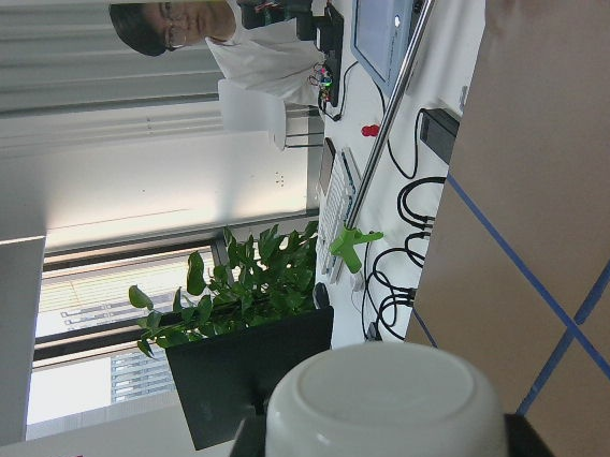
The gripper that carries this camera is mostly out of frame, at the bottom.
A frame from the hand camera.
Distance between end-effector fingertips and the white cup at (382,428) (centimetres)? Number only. 5.1
